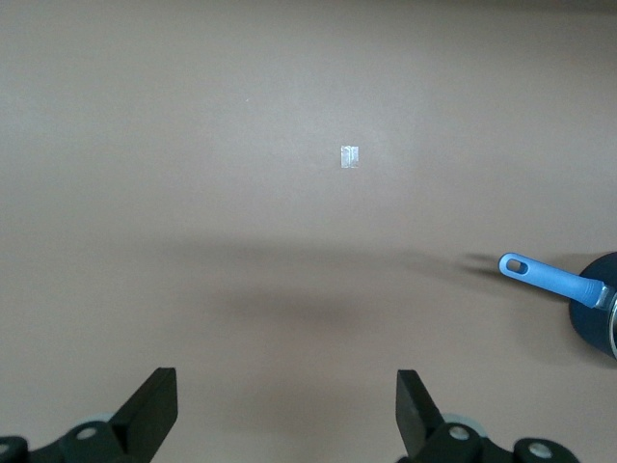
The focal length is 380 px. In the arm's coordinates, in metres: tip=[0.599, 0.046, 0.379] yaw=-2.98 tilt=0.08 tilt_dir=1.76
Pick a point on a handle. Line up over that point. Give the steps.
Handle: at (519, 267)
Where the gripper would land: (303, 232)
Error right in the picture ≈ 0.287 m
Error up in the picture ≈ -0.043 m
Picture right, in the arm's axes = (cos(yaw), sin(yaw)) = (cos(-2.98), sin(-2.98)) = (-0.987, -0.161)
Picture up, in the arm's axes = (-sin(yaw), cos(yaw)) = (0.161, -0.987)
Move = error right × picture right + error up × picture up = 0.287 × (-0.987, -0.161) + (-0.043) × (0.161, -0.987) = (-0.290, -0.004) m
New position = tip + move = (0.599, 0.046) + (-0.290, -0.004) = (0.309, 0.042) m
Length of the move = √((-0.290)² + (-0.004)²) = 0.290 m
Lined up before moving (within 0.02 m)? 0.290 ≥ 0.02, so no
